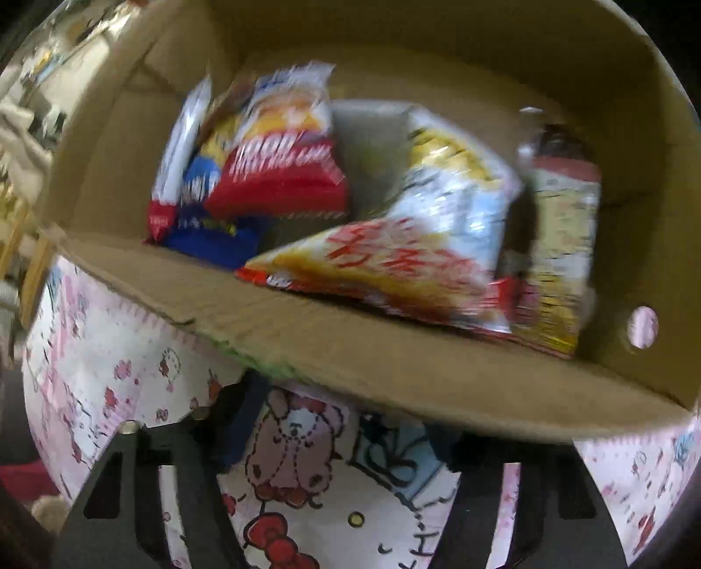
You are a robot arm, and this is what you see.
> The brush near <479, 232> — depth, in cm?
No brush in this image.
